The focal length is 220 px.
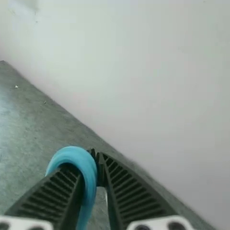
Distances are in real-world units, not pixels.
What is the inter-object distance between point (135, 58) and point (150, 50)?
0.113ft

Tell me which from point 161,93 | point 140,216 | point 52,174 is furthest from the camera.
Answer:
point 161,93

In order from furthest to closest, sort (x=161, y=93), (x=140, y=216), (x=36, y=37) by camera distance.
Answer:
(x=36, y=37)
(x=161, y=93)
(x=140, y=216)

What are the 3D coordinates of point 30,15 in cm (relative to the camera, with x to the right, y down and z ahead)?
(-21.0, -24.5, 53.7)

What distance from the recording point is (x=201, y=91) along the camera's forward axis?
0.372 metres

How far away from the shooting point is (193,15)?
1.098 feet

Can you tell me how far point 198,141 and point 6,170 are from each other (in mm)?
371

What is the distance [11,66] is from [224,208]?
663mm

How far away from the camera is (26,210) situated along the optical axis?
0.263 ft

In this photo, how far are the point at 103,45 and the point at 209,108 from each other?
240mm

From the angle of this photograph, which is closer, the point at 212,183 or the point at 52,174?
the point at 52,174

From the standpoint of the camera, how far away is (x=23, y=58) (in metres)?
0.615

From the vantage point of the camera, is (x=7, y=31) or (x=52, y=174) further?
(x=7, y=31)

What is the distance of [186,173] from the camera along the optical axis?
45.8 centimetres

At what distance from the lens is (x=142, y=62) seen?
1.354 feet

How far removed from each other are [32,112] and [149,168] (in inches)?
12.54

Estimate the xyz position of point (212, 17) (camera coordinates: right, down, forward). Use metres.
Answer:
(0.144, -0.143, 0.322)

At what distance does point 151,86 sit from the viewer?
423 mm

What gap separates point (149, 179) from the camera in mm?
501

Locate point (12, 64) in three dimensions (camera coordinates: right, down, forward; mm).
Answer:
(-309, -153, 654)

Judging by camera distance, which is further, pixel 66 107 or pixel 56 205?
pixel 66 107

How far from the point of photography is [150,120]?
456 mm

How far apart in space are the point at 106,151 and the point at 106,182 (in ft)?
1.386
